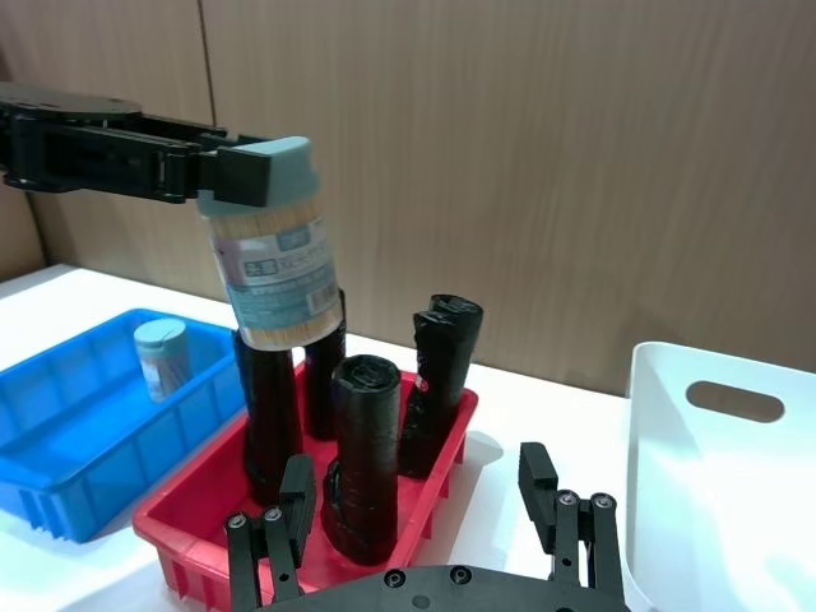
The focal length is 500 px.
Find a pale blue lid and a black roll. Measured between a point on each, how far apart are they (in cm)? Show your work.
Pale blue lid: pixel (293, 177), depth ≈ 18.9 cm
Black roll: pixel (358, 513), depth ≈ 34.8 cm
Difference across the image ≈ 19.2 cm
Depth difference = 34.8 − 18.9 = 15.9 cm
Total distance = √(difference across the image² + depth difference²) = √(19.2² + 15.9²) = 24.9 cm
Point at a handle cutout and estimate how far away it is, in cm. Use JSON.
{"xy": [709, 395], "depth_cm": 55.0}
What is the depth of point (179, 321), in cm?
53.9
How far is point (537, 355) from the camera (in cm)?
61.4
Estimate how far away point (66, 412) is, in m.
0.518
